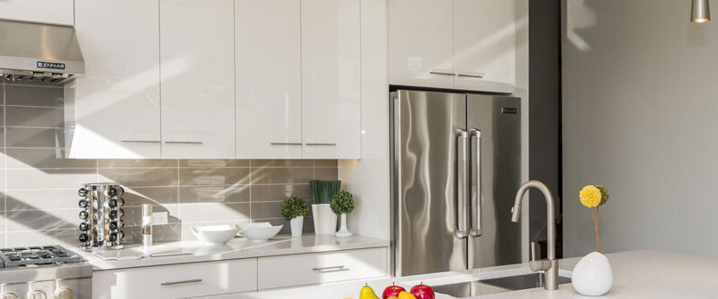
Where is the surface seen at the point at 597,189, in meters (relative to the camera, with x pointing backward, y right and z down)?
(-2.88, 0.92, 0.16)

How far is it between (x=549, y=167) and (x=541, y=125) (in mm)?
374

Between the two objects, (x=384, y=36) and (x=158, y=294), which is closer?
(x=158, y=294)

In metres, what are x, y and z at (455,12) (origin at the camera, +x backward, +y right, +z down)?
(-4.22, 0.55, -0.78)

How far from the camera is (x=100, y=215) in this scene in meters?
3.40

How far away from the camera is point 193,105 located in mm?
3536

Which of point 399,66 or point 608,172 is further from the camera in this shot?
point 608,172

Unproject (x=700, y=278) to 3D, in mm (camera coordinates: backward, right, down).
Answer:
(-2790, 1261, 474)

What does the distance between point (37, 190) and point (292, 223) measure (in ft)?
4.40

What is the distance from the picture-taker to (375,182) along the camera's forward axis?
3.98 metres

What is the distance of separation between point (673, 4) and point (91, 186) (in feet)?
13.1

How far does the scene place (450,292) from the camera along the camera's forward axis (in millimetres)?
2578

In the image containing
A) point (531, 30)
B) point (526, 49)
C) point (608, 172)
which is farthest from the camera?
point (531, 30)

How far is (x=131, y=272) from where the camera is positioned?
3.11 meters

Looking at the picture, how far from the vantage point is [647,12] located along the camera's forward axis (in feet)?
17.3

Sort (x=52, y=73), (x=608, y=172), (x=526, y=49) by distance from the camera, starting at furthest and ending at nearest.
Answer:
(x=608, y=172), (x=526, y=49), (x=52, y=73)

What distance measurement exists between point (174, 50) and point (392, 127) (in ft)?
3.93

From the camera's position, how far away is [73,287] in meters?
2.94

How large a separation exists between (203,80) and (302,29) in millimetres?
644

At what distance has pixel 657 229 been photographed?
5.25 m

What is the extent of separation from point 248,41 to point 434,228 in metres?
1.40

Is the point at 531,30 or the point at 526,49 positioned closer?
the point at 526,49

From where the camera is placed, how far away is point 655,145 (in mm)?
5249
